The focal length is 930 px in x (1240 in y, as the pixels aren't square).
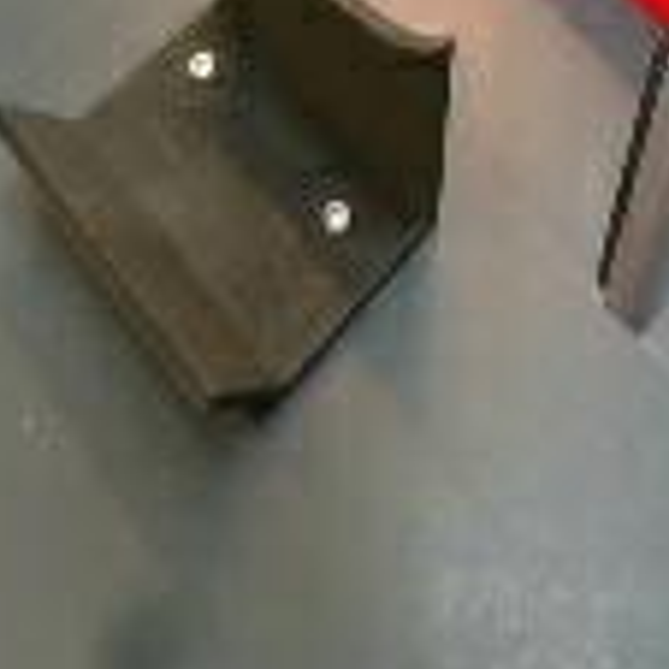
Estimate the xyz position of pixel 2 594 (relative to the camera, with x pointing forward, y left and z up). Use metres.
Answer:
(0.296, 0.102, -0.060)

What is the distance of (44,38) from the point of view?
38.1cm

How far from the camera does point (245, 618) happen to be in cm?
29.1

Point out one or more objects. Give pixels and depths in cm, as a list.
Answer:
- dark grey curved block (233,198): 34.0 cm

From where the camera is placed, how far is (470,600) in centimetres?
29.1

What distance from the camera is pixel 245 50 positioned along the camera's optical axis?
364 mm

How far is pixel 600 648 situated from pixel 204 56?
0.218 meters

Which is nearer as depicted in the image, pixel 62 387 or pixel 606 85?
pixel 62 387

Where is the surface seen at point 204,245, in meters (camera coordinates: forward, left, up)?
(0.334, 0.046, 0.024)

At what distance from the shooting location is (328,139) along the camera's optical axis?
34.8 centimetres

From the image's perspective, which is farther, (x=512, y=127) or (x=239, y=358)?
(x=512, y=127)

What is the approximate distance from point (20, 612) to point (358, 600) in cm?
10.3

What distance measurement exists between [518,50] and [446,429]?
13.2 cm

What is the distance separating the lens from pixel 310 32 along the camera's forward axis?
328 millimetres

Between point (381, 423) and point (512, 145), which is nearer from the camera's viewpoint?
point (381, 423)

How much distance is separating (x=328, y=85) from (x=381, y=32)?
4.4cm

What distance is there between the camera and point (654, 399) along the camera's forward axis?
0.313 m

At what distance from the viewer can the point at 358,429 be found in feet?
1.025
